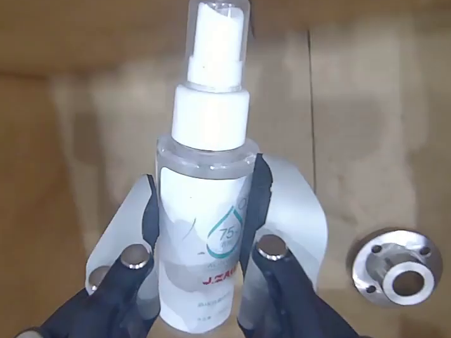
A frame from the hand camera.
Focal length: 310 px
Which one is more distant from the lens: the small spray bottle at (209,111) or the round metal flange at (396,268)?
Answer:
I think the round metal flange.
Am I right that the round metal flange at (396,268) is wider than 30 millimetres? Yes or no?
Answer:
Yes.
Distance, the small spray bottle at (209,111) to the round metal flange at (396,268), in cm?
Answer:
Roughly 15.8 centimetres in a straight line.
